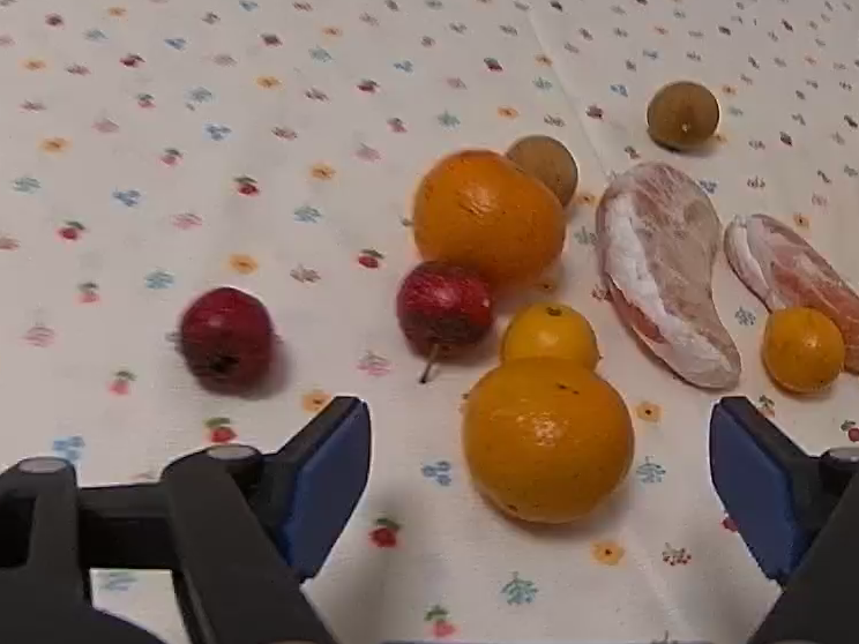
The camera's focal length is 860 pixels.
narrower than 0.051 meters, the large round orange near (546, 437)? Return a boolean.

true

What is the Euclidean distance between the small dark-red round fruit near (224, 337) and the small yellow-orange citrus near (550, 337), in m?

Around 0.080 meters.

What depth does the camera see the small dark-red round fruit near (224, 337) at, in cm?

Roughly 18.9 centimeters from the viewpoint.

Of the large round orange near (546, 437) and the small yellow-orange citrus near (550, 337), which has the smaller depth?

Going with the large round orange.

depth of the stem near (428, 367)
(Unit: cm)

It's roughly 22.1 centimeters from the lens.

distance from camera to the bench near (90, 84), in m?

Somewhere near 0.269 meters.

